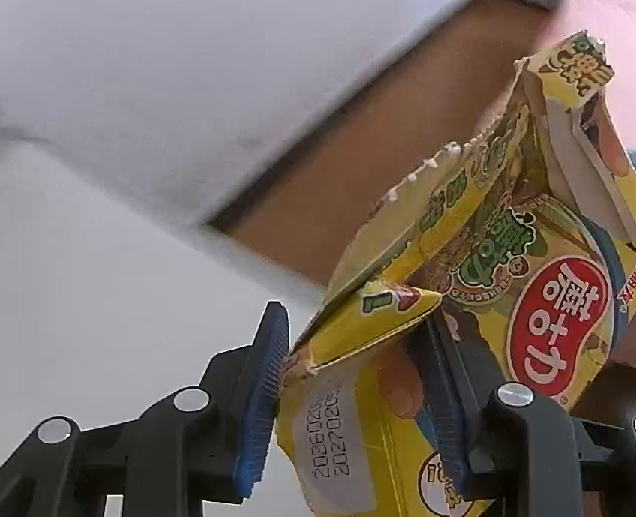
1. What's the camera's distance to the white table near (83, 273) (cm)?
24.6 cm
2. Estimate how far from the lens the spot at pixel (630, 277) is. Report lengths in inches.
5.2 in
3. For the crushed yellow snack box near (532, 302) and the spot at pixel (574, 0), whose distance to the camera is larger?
the spot at pixel (574, 0)
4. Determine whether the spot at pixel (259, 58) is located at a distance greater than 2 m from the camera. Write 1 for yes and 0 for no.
0
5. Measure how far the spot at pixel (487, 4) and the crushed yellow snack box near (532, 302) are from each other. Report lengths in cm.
269.2 cm
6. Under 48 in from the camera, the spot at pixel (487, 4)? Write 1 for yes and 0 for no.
0
